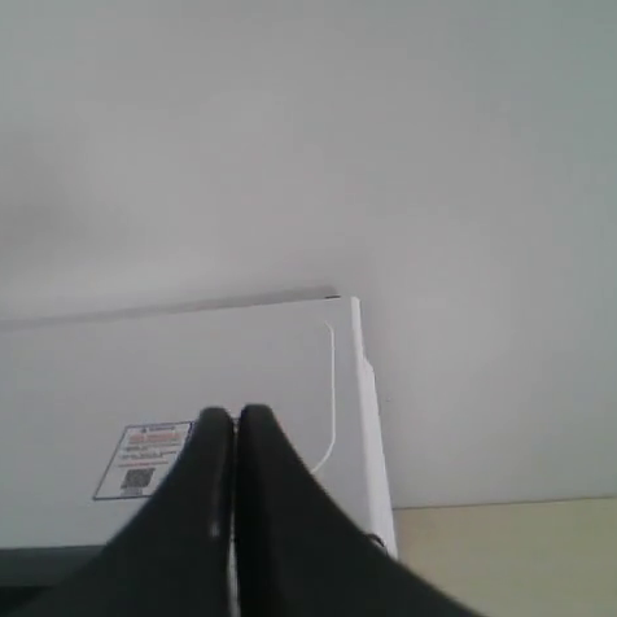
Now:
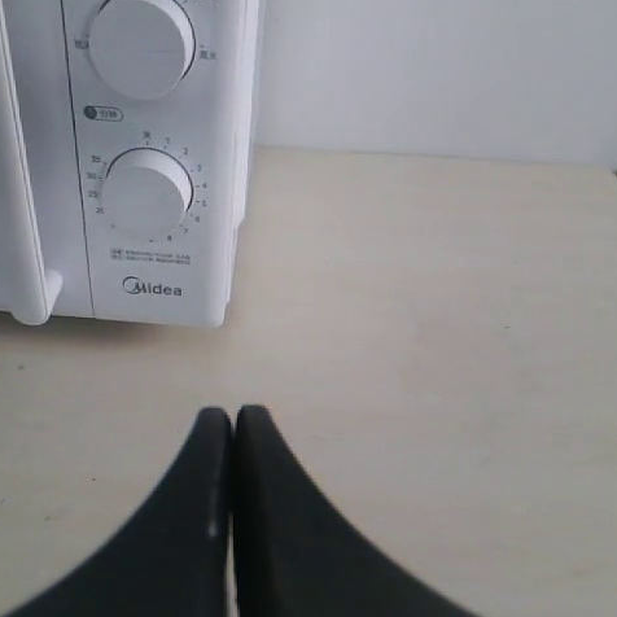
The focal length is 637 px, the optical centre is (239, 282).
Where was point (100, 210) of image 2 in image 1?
out of view
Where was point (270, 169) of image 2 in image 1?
[420, 547]
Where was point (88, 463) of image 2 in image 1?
out of view
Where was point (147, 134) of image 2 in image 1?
out of view
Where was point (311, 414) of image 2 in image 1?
out of view
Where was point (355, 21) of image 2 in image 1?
[475, 396]
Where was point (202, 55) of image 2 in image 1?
out of view
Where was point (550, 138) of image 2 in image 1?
out of view
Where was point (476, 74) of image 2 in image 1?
out of view
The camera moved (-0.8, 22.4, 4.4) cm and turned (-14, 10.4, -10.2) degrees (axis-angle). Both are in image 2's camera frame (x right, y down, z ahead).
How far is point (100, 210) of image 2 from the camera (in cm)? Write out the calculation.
Same point in image 1: out of view, so can't triangulate
Depth ≈ 34.7 cm
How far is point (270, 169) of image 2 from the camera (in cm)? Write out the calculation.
Same point in image 1: (420, 547)
Lens distortion: small
With the camera's turn undone = (420, 547) rotated by (14, -10.4, 10.2) degrees = (260, 389)
Parallax in y = 389 − 169 = 220 px
Pixels from centre = 389 − 282 = 107 px
Depth = (focal length × move down − pixels from centre × move ahead) ÷ parallax = (637 × 22.4 − 107 × 4.4) ÷ 220 = (14268.8 − 470.8) ÷ 220 = 13798 ÷ 220 = 62.7 cm
